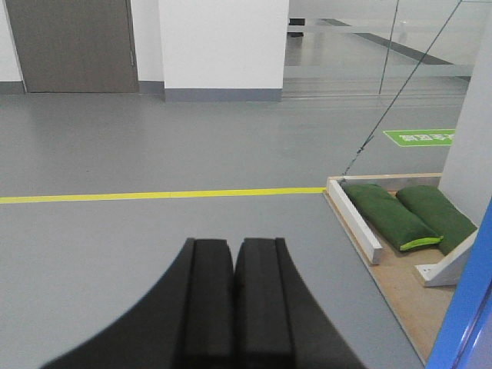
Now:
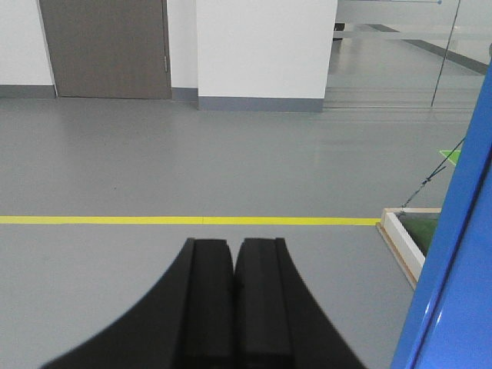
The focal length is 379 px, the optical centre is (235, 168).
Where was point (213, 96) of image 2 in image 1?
[178, 88]
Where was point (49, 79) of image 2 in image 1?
[18, 76]
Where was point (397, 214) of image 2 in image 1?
[339, 181]
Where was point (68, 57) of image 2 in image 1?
[36, 53]
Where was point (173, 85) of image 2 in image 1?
[140, 79]
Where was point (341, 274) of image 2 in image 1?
[291, 232]
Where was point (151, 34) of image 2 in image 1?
[117, 30]
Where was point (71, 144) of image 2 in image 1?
[42, 135]
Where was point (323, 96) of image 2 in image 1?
[281, 86]
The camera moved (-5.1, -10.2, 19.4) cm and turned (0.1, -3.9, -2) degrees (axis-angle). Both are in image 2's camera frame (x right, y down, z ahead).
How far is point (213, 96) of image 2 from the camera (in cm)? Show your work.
Same point in image 1: (178, 88)
Lens distortion: small
Without the rotation = (178, 88) rotated by (-0.1, 3.9, 2) degrees = (207, 88)
Shift in y = 88 - 96 = -8 px, too small to triangulate
Depth ≈ 285.8 cm
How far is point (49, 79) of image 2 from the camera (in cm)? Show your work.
Same point in image 1: (18, 76)
Lens distortion: small
Without the rotation = (18, 76) rotated by (-0.1, 3.9, 2) degrees = (54, 73)
Shift in y = 73 - 79 = -6 px, too small to triangulate
Depth ≈ 304.6 cm
